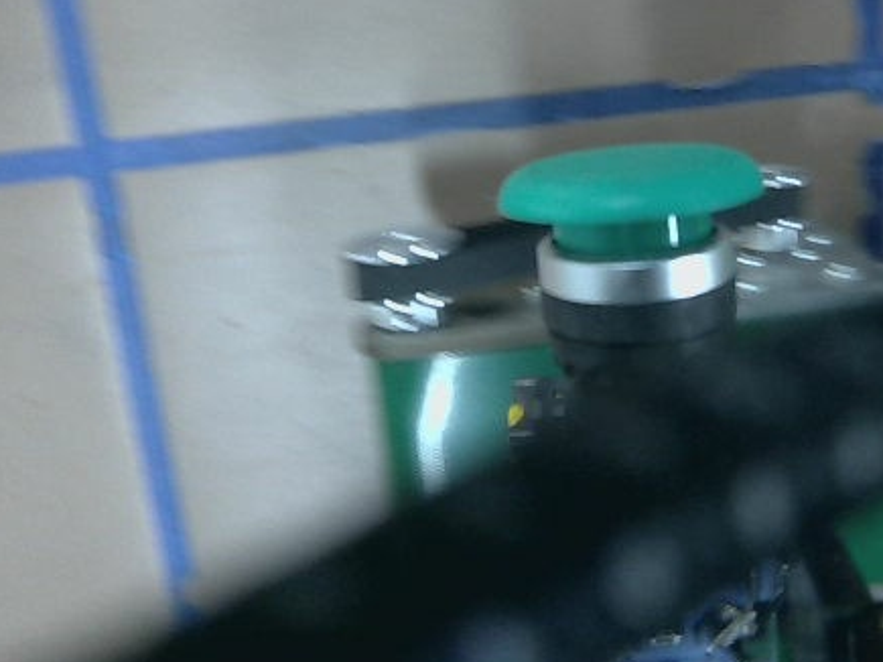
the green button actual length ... 0.052 metres
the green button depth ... 0.185 metres
